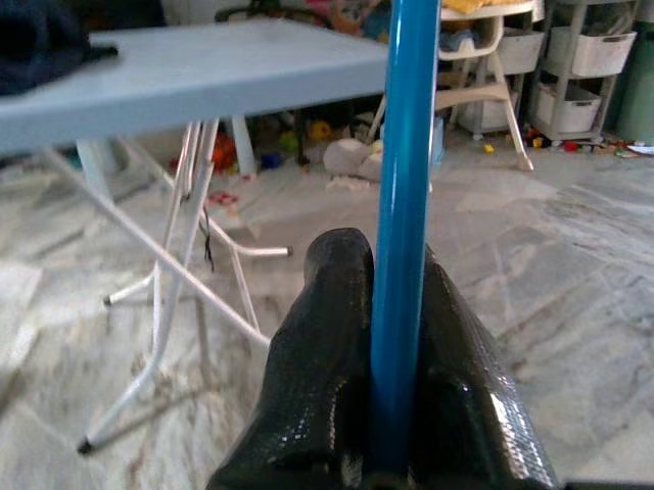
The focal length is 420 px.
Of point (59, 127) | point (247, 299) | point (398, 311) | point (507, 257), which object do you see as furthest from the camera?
point (507, 257)

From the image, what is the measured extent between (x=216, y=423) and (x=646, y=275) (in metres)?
1.271

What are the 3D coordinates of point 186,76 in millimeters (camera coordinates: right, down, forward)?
(-171, -200, 501)

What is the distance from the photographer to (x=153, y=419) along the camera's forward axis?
3.066 feet

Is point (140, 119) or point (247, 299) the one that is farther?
point (247, 299)

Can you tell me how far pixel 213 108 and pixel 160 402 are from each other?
30.08 inches

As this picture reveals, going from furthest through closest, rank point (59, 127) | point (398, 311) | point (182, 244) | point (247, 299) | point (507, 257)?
point (507, 257) → point (247, 299) → point (182, 244) → point (59, 127) → point (398, 311)

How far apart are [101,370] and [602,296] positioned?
1.370 meters

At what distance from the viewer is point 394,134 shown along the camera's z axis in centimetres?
6.3

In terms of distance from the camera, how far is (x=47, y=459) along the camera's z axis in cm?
87.4

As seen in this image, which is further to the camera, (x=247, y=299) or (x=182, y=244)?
(x=247, y=299)

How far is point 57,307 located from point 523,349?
1.351 metres

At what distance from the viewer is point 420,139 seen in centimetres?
6.2

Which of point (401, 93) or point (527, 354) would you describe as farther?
point (527, 354)

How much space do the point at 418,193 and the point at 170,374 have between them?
111.3 cm

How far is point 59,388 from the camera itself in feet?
3.348

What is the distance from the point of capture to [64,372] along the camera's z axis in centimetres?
106.2

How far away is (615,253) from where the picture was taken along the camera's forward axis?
1.316 metres

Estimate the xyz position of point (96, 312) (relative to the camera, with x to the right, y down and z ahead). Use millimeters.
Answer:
(-696, 219, 1244)

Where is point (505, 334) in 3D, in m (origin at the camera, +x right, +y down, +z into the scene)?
(0.462, 0.244, 1.071)

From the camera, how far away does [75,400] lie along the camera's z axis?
38.94 inches

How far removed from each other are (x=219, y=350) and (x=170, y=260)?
15.88 inches

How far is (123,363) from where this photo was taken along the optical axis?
107.4cm
